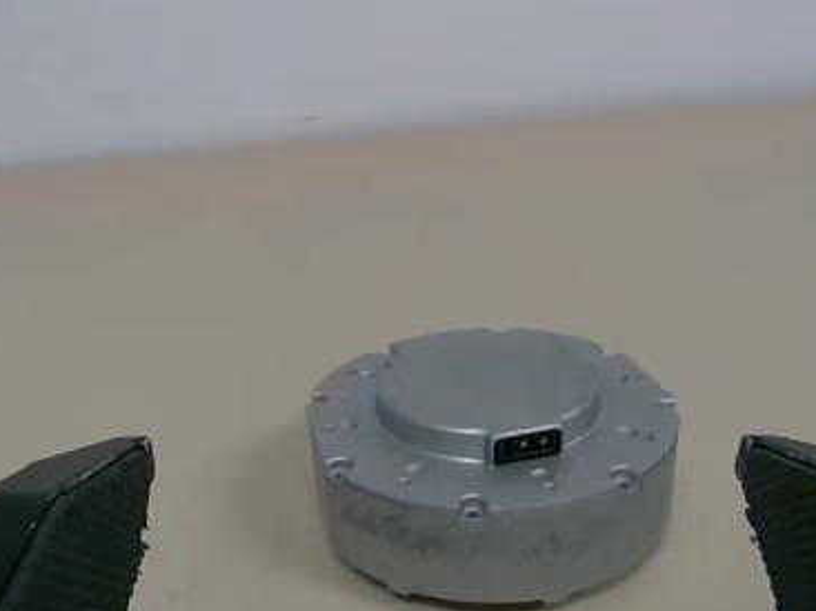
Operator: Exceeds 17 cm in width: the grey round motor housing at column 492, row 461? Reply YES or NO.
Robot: NO
